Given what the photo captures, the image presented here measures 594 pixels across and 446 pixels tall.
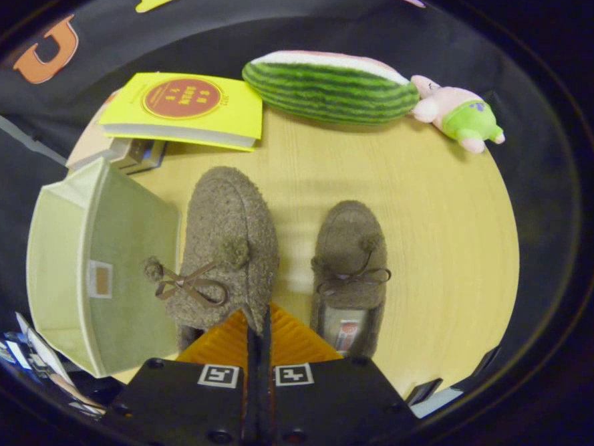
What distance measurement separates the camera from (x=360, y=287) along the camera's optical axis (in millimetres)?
190

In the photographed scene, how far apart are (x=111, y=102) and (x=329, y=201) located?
402mm

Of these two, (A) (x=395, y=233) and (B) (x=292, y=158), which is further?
(B) (x=292, y=158)

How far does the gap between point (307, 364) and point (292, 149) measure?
323 millimetres

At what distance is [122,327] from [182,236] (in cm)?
18.2

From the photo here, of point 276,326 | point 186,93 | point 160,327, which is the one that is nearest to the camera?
point 276,326

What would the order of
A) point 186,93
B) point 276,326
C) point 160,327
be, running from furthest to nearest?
1. point 186,93
2. point 160,327
3. point 276,326

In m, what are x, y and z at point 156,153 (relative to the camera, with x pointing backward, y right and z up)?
(-0.314, -0.252, 0.149)

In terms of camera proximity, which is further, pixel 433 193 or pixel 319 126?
pixel 319 126

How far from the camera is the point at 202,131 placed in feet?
0.863

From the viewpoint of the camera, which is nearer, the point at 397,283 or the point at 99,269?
the point at 99,269

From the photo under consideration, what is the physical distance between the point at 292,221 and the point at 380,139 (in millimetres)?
228

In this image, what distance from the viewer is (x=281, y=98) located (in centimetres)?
28.6

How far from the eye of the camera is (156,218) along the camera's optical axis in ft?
0.783

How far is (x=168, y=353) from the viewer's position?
204mm

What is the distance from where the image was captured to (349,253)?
0.665ft

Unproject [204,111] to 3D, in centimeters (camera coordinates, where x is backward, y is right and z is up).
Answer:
(-26.6, -13.4, 19.9)

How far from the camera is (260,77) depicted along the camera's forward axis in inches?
10.16

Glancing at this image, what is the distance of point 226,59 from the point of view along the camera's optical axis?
0.355 m

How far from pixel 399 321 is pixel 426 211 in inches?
7.24

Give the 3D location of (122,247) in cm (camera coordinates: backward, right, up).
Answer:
(-16.9, -18.0, -3.2)

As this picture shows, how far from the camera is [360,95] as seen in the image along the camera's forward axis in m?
0.239

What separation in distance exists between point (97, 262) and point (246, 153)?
279 mm
